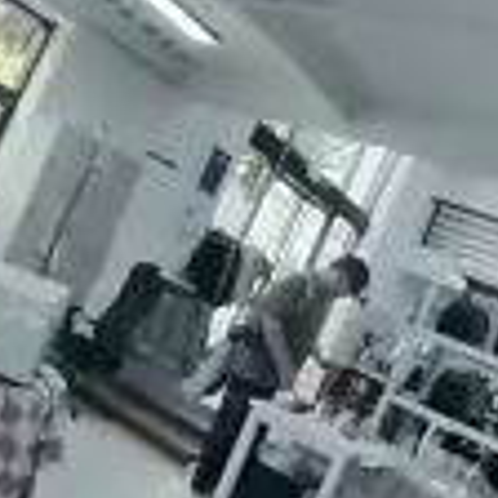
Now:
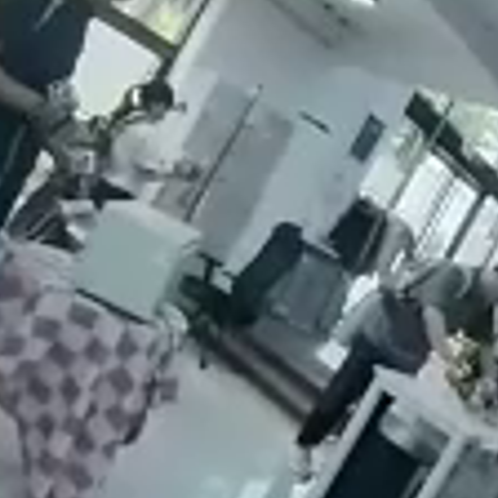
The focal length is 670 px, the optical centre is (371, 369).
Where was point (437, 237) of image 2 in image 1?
[291, 261]
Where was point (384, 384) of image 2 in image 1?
[260, 415]
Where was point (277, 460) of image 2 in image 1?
out of view
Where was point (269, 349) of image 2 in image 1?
[137, 391]
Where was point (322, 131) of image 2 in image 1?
[169, 167]
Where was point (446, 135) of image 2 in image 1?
[291, 161]
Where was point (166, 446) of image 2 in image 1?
out of view
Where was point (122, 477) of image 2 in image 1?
out of view
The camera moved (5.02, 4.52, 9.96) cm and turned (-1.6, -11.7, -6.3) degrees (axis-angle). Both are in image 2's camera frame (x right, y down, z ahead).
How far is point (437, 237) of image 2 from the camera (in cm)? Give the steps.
Match in image 1: (291, 261)
Lens distortion: small
Without the rotation = (291, 261) rotated by (1.6, 11.7, 6.3) degrees = (441, 241)
Shift in x = 441 - 437 = 4 px, too small to triangulate
Depth: about 523.3 cm
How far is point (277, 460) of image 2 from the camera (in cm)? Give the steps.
Match in image 1: out of view, so can't triangulate
Depth: about 382.5 cm
